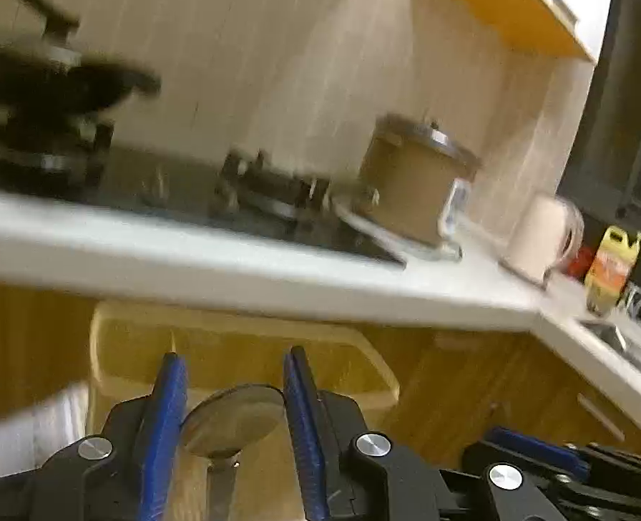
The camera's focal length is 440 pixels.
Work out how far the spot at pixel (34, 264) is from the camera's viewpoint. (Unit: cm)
33.4

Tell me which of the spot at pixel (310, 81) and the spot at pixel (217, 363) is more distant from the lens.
spot at pixel (310, 81)

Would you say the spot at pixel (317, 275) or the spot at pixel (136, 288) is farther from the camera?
spot at pixel (317, 275)

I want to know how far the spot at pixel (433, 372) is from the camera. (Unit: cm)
77.9

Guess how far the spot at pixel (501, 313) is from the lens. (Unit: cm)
77.4

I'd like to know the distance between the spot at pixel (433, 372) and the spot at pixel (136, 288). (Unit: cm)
57.1

